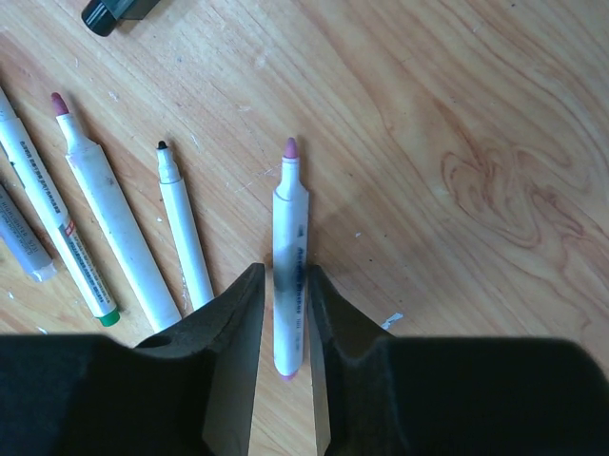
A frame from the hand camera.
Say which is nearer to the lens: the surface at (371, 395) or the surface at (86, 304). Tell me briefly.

Pretty sure it's the surface at (371, 395).

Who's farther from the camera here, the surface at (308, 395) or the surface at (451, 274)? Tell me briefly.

The farther one is the surface at (308, 395).

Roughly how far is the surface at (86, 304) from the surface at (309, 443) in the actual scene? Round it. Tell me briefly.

Looks like 14 centimeters.

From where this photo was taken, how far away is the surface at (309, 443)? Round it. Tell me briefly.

21 centimeters.

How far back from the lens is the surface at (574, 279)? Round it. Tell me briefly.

Roughly 13 centimeters.

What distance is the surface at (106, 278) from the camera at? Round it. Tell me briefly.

Its depth is about 18 centimeters.

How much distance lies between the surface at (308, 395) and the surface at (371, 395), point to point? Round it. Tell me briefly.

About 16 centimeters, straight-line.

